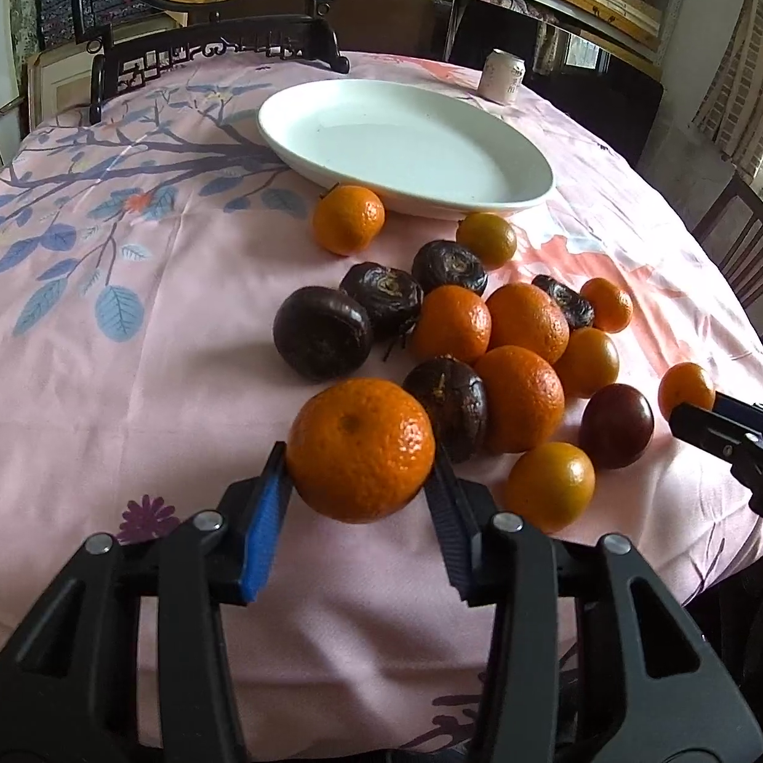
Does the mandarin seen at column 360, row 448 surpass 0.79 inches in width? Reply YES or NO.
YES

